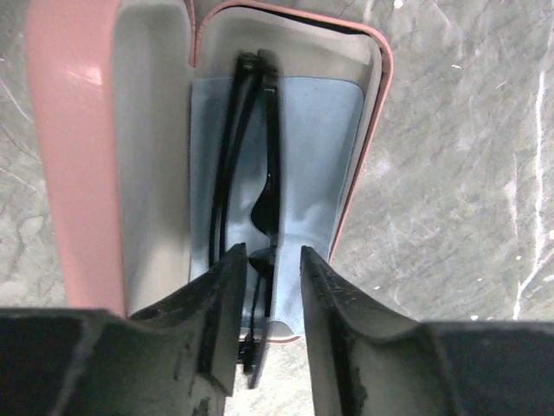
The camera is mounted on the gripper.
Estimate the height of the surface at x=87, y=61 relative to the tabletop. Measured up from the tabletop, the surface at x=87, y=61 is at 6.8 cm.
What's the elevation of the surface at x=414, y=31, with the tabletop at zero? The surface at x=414, y=31 is 0.0 cm above the tabletop.
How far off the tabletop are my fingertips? To bring its tips level with the tabletop, the hand must descend 2.4 cm.
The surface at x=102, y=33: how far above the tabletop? Measured up from the tabletop, the surface at x=102, y=33 is at 6.7 cm.
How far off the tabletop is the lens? The camera is 14.2 cm above the tabletop.
